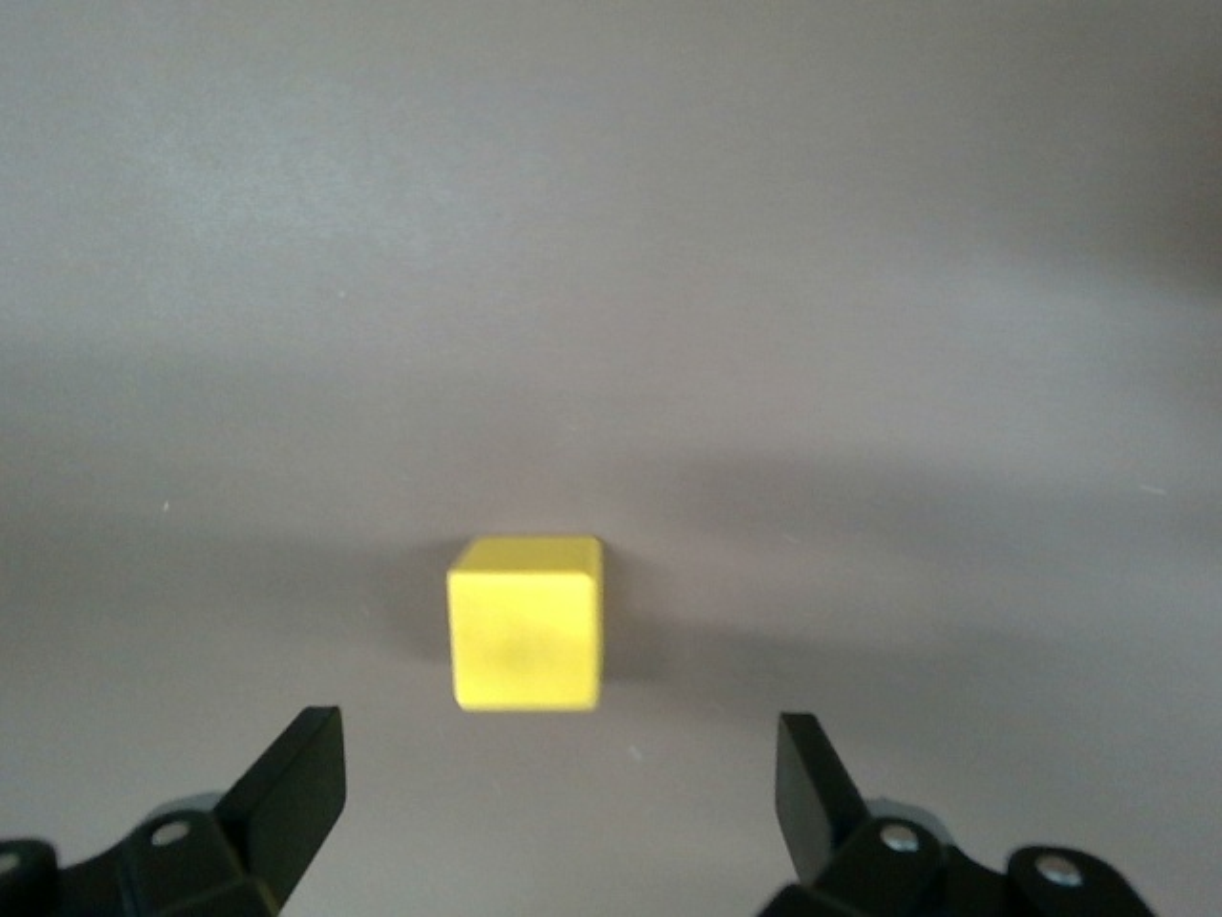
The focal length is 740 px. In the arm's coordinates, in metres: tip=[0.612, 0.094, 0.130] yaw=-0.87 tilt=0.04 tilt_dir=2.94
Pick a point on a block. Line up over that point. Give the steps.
Block: at (526, 621)
Going straight down, the gripper lands at: (589, 604)
Offset right in the picture: about -0.022 m
Offset up in the picture: about -0.006 m
Picture right, in the arm's axes = (cos(yaw), sin(yaw)) = (cos(-0.87), sin(-0.87)) = (0.645, -0.764)
Picture up, in the arm's axes = (-sin(yaw), cos(yaw)) = (0.764, 0.645)
Move = offset right * picture right + offset up * picture up = -0.022 * (0.645, -0.764) + (-0.006) * (0.764, 0.645) = (-0.019, 0.013) m
New position = tip + move = (0.612, 0.094) + (-0.019, 0.013) = (0.593, 0.107) m
Length of the move = sqrt((-0.019)^2 + 0.013^2) = 0.023 m
Lined up already (within 0.02 m)? 0.023 >= 0.02, so no
